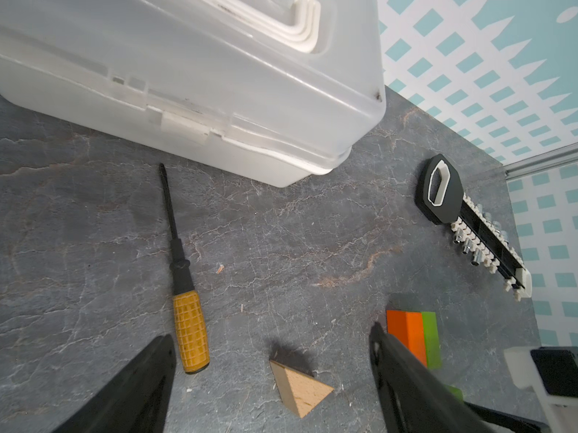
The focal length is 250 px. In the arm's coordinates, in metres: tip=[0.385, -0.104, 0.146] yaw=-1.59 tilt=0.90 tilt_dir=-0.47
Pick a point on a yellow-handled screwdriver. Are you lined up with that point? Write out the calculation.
Yellow-handled screwdriver: at (186, 326)
Where the gripper would land if lowered vertically: (199, 326)
Gap right in the image ≈ -0.009 m
Gap up in the image ≈ 0.000 m
Image right, in the arm's axes = (cos(yaw), sin(yaw)) = (cos(-1.59), sin(-1.59)) = (-0.019, -1.000)
Image up, in the arm's axes = (-sin(yaw), cos(yaw)) = (1.000, -0.019)
Move = gap right * image right + gap up * image up = -0.009 * (-0.019, -1.000) + 0.000 * (1.000, -0.019) = (0.000, 0.009) m
Target = tip + move = (0.385, -0.104) + (0.000, 0.009) = (0.385, -0.095) m
Distance to move = sqrt(0.000^2 + 0.009^2) = 0.009 m
Lined up (within 0.02 m)? 0.009 < 0.02, so yes
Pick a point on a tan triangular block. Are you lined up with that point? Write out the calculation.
Tan triangular block: at (299, 383)
Where the gripper would land if lowered vertically: (199, 326)
Gap right in the image ≈ 0.086 m
Gap up in the image ≈ -0.045 m
Image right, in the arm's axes = (cos(yaw), sin(yaw)) = (cos(-1.59), sin(-1.59)) = (-0.019, -1.000)
Image up, in the arm's axes = (-sin(yaw), cos(yaw)) = (1.000, -0.019)
Move = gap right * image right + gap up * image up = 0.086 * (-0.019, -1.000) + (-0.045) * (1.000, -0.019) = (-0.047, -0.085) m
Target = tip + move = (0.385, -0.104) + (-0.047, -0.085) = (0.338, -0.189) m
Distance to move = sqrt((-0.047)^2 + (-0.085)^2) = 0.097 m
Lined up (within 0.02 m)? 0.097 >= 0.02, so no
